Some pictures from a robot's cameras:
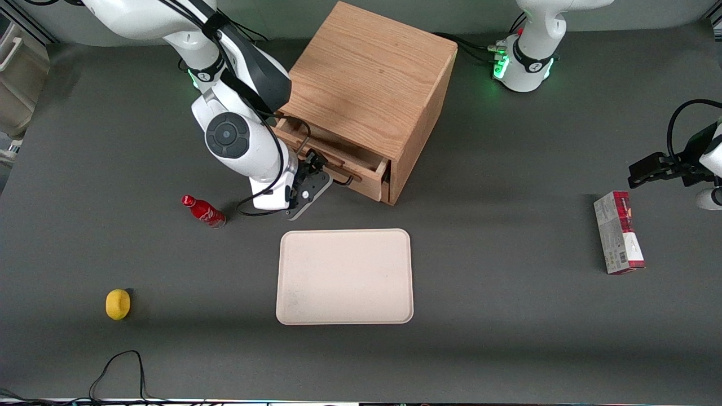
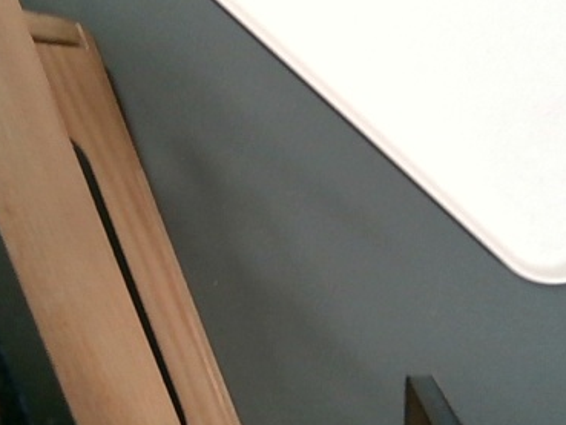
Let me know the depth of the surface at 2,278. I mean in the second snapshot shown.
It's 112 millimeters away.
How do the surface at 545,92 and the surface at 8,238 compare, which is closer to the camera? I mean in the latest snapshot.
the surface at 8,238
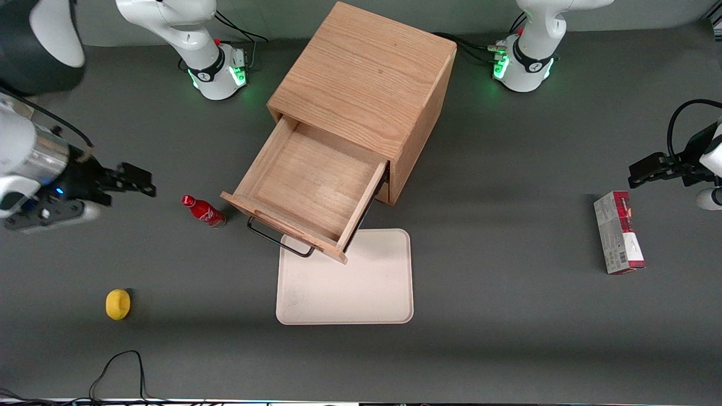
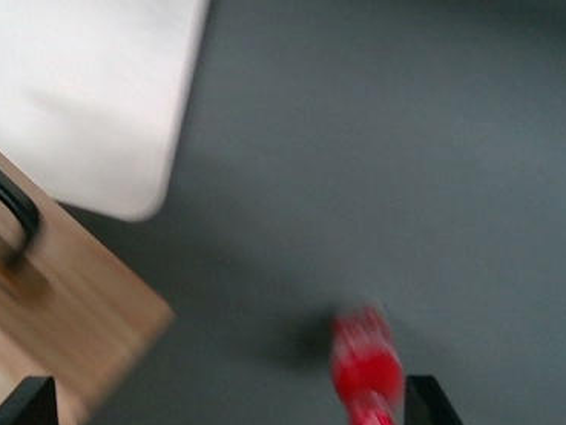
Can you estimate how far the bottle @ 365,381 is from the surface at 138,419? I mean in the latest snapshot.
I get 284 millimeters.
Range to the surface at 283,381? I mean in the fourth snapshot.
I'd estimate 580 millimeters.
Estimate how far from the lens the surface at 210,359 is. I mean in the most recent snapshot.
I'd say 582 millimeters.
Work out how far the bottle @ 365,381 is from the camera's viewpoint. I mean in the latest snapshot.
Around 424 millimeters.
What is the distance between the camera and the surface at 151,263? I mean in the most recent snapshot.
I'd estimate 568 millimeters.
